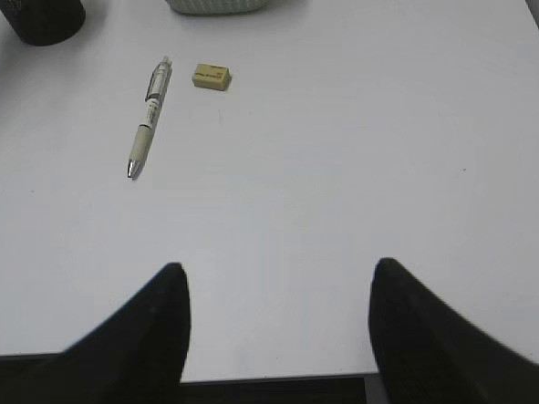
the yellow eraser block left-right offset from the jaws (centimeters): left: 6.2
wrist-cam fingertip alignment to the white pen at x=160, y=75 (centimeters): left: 11.3, up: 0.3
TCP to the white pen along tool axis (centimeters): 36.2
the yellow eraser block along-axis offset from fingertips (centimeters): 34.2
